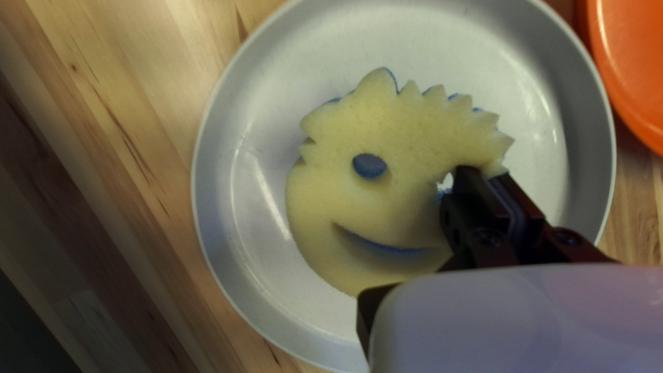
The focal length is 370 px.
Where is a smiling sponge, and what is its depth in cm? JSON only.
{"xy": [392, 137], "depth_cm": 14.4}
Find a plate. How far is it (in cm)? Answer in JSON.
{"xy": [496, 48], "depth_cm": 21.0}
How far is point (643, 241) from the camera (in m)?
0.26
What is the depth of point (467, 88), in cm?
21.8
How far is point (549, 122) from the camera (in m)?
0.23
